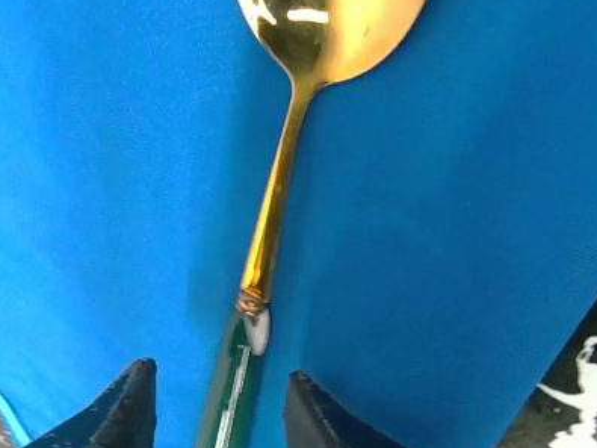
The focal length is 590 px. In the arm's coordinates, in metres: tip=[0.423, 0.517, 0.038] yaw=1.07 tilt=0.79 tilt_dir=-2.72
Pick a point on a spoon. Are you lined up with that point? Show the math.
Spoon: pixel (328, 0)
Where the gripper would land if lowered straight down: (243, 361)
Gap right in the picture ≈ 0.021 m
Gap up in the picture ≈ 0.085 m
Picture right, in the arm's axes = (cos(yaw), sin(yaw)) = (cos(1.07), sin(1.07)) = (0.480, 0.877)
Picture up, in the arm's axes = (-sin(yaw), cos(yaw)) = (-0.877, 0.480)
Move = gap right * picture right + gap up * picture up = 0.021 * (0.480, 0.877) + 0.085 * (-0.877, 0.480) = (-0.064, 0.059) m
Target = tip + move = (0.423, 0.517) + (-0.064, 0.059) = (0.359, 0.576) m
Length of the move = sqrt((-0.064)^2 + 0.059^2) = 0.087 m
Lined up (within 0.02 m)? 0.087 >= 0.02, so no
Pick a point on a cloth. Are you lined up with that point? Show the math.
Cloth: pixel (62, 103)
Where the gripper would land if lowered straight down: (243, 361)
Gap right in the picture ≈ -0.066 m
Gap up in the picture ≈ 0.062 m
Picture right, in the arm's axes = (cos(yaw), sin(yaw)) = (cos(1.07), sin(1.07)) = (0.480, 0.877)
Picture up, in the arm's axes = (-sin(yaw), cos(yaw)) = (-0.877, 0.480)
Move = gap right * picture right + gap up * picture up = -0.066 * (0.480, 0.877) + 0.062 * (-0.877, 0.480) = (-0.086, -0.028) m
Target = tip + move = (0.423, 0.517) + (-0.086, -0.028) = (0.337, 0.489) m
Length of the move = sqrt((-0.086)^2 + (-0.028)^2) = 0.090 m
Lined up (within 0.02 m)? 0.090 >= 0.02, so no
